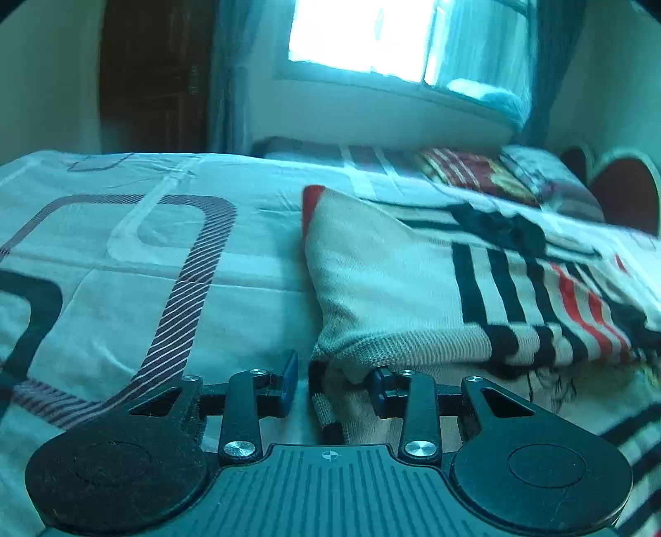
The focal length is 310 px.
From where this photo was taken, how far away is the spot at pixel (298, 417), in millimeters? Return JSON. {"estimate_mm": 136}
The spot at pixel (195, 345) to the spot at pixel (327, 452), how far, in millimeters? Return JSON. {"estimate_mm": 109}
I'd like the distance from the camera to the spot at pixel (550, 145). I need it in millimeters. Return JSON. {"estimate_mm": 1599}
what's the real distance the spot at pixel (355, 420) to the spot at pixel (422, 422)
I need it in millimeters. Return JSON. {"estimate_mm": 57}
